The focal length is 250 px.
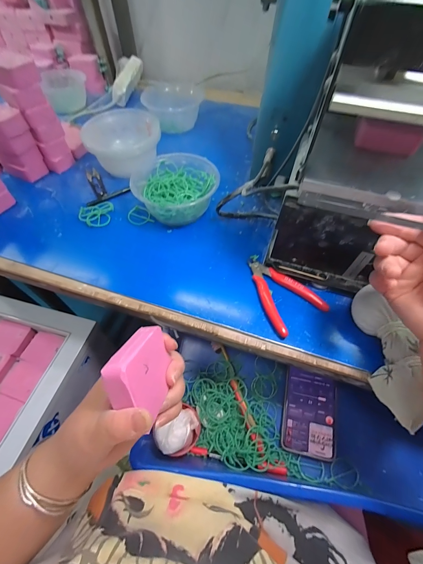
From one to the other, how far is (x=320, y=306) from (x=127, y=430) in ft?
0.853

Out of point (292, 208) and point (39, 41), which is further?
point (39, 41)

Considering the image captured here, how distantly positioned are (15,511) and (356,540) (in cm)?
38.6

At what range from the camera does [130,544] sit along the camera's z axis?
21.3cm

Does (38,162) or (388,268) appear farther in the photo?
(38,162)

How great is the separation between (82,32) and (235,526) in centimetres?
104.9

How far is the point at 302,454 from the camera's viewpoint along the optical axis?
365 millimetres

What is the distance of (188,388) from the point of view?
41.1 centimetres

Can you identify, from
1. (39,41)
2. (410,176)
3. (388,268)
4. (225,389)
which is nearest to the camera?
(388,268)

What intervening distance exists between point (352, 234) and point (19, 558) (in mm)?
424

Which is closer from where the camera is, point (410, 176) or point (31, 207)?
point (410, 176)

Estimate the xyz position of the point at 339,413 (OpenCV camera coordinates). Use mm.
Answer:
(194, 200, 378)

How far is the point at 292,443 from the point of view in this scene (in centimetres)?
36.6

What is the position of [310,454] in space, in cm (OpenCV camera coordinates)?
(14.3, 25.0, 36.1)

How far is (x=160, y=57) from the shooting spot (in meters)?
0.689

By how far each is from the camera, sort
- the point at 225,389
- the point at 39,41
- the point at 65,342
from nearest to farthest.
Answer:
the point at 225,389
the point at 65,342
the point at 39,41

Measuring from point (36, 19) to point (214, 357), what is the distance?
3.171ft

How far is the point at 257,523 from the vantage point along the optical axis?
28.5cm

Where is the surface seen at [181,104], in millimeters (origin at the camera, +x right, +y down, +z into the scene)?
(-67, -401, 565)

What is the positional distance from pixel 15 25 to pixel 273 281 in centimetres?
100.5

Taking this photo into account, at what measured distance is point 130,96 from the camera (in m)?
0.664

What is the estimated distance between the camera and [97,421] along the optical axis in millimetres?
177

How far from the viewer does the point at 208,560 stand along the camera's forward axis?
0.729ft
